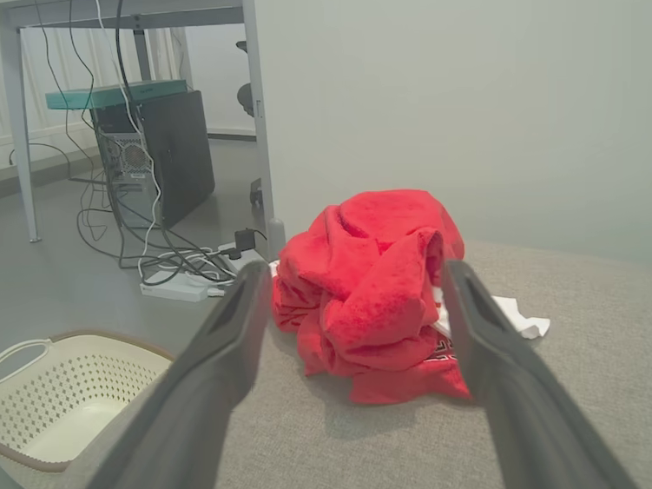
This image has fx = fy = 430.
Give an estimate of the distance between the spot at [554, 197] and the garment near [367, 293].
Options: 60.8 cm | 107.0 cm | 188.5 cm
60.8 cm
So how far away from us is the spot at [576, 60] in this picture?
Options: 32.7 cm | 61.8 cm
61.8 cm
Say which is more distant from the camera: the spot at [491, 358] or the garment near [367, 293].
Options: the spot at [491, 358] | the garment near [367, 293]
the garment near [367, 293]
Does the gap between the lens and the spot at [332, 186] exceed 40 cm?
Options: Yes | No
Yes
Find the depth of the spot at [155, 435].
Options: 3.8 cm | 6.7 cm | 20.6 cm | 11.8 cm
6.7 cm
